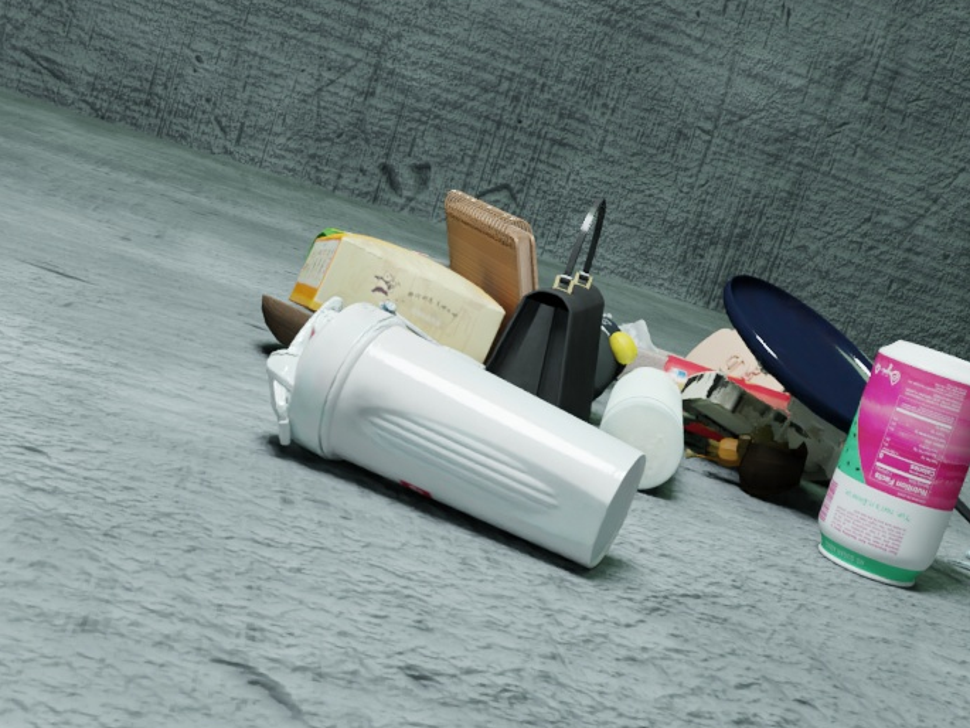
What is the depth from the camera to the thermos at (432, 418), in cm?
75.2
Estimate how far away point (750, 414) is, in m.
1.246
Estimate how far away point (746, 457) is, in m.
1.067
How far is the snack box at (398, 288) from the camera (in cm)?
109.4
